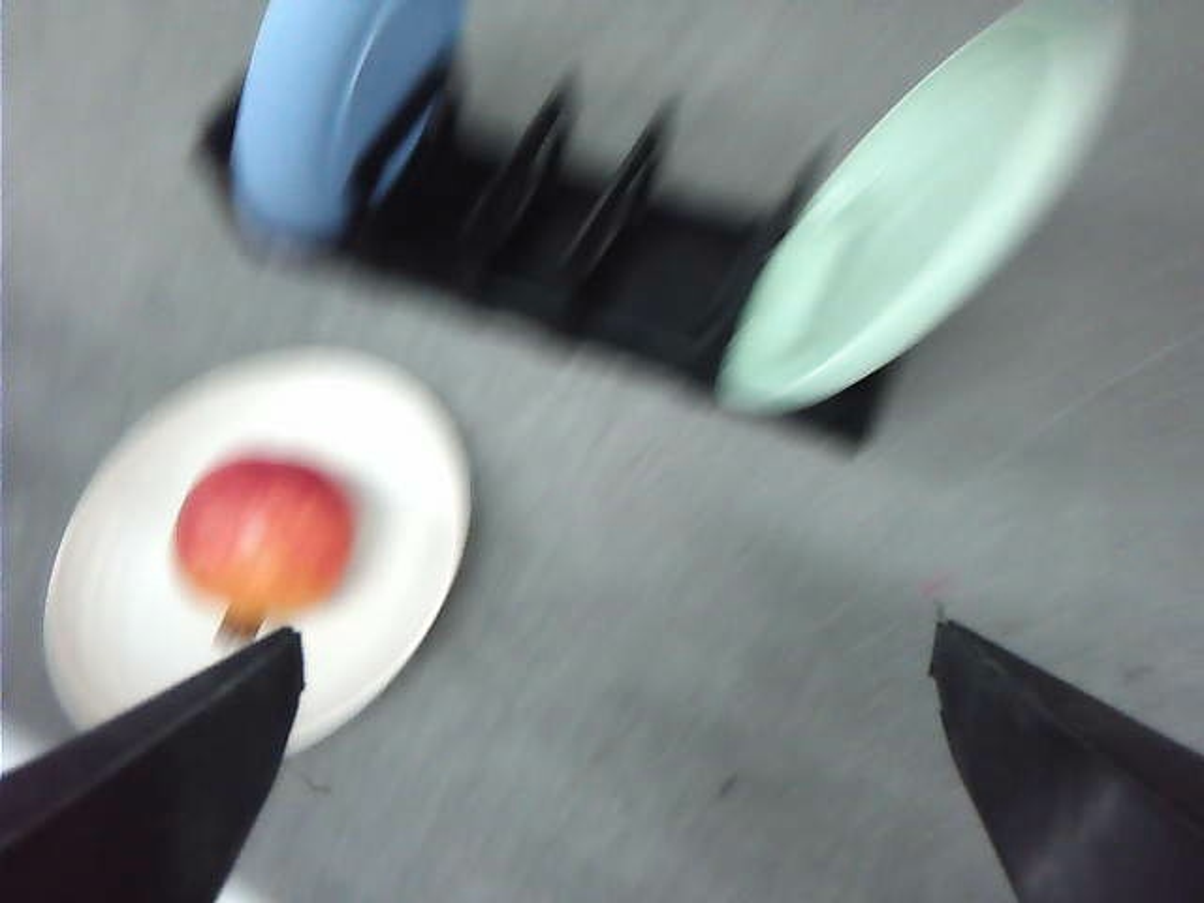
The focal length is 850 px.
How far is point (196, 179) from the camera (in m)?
0.570
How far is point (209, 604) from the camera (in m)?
0.415
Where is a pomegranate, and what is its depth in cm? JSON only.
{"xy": [266, 533], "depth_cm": 36.2}
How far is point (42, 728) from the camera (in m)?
0.397
